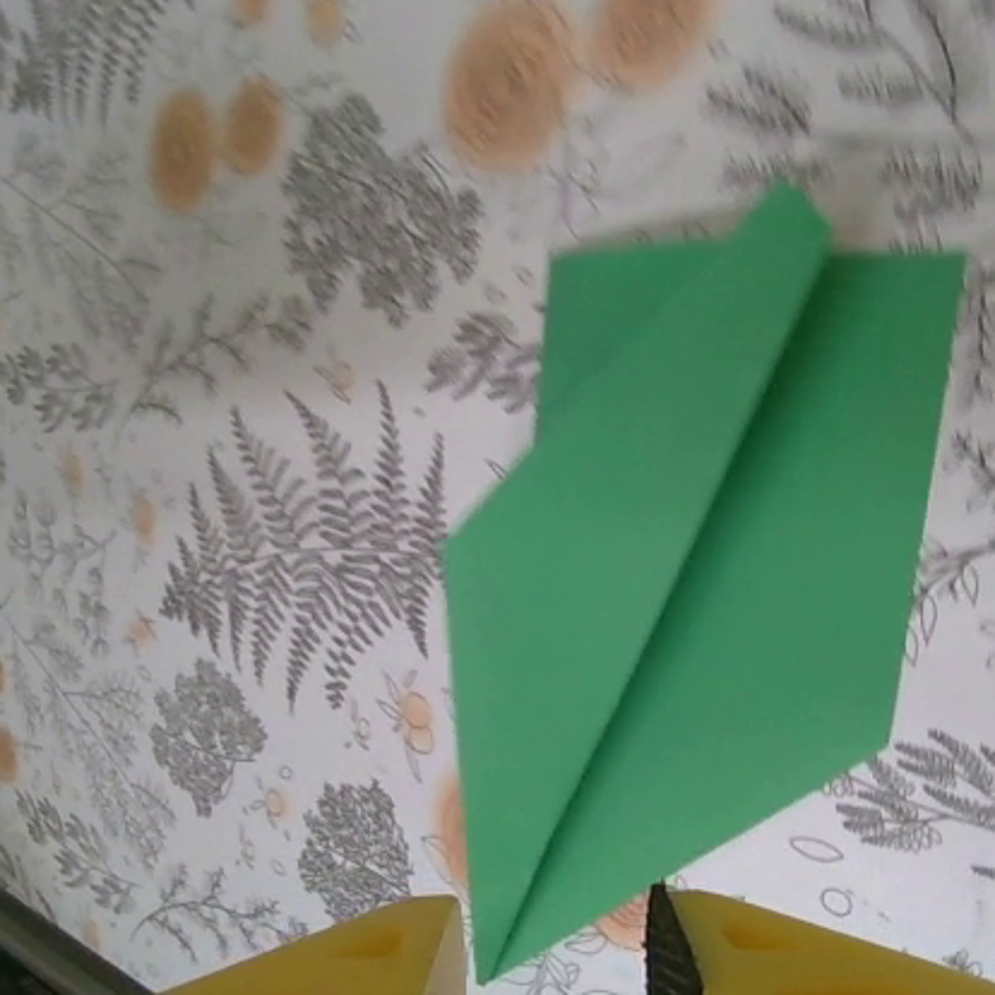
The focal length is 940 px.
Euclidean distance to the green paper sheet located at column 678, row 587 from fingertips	5 inches.
